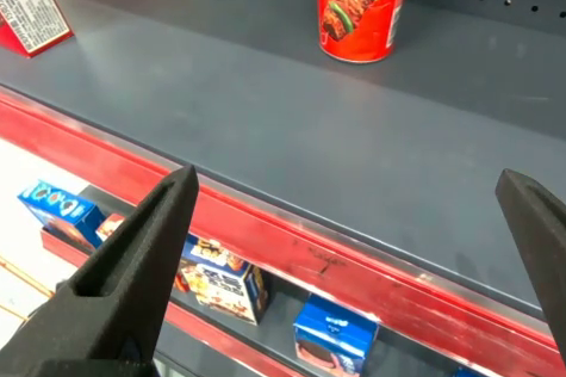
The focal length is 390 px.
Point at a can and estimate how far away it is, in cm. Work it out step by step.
Location: (360, 0)
Edges: (318, 20), (397, 20)
Size in the image = 397 - 318 = 79 px
Physical size ≈ 6.3 cm
Distance = focal length × physical size / size in the image = 390 × 6.3 / 79 = 31.1 cm
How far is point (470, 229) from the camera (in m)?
0.228
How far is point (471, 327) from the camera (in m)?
0.207
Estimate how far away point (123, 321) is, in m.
0.074
